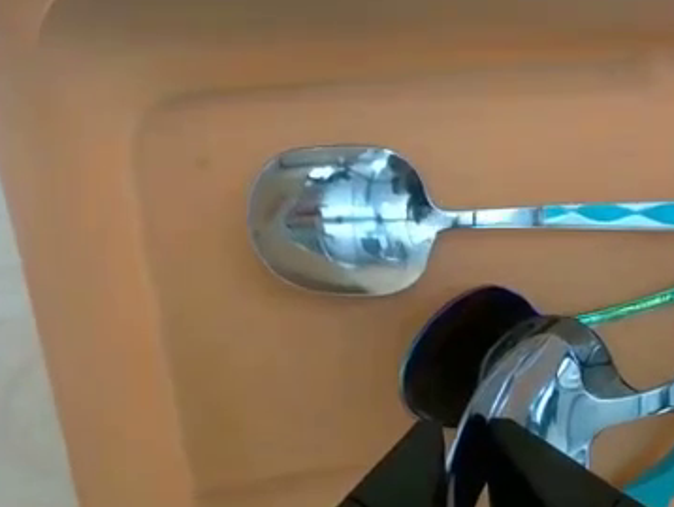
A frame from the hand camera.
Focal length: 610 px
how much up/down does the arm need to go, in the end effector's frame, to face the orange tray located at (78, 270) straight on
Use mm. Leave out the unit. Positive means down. -21
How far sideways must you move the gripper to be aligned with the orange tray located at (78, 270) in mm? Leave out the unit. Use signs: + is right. -84
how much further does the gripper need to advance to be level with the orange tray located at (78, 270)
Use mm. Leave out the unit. 39
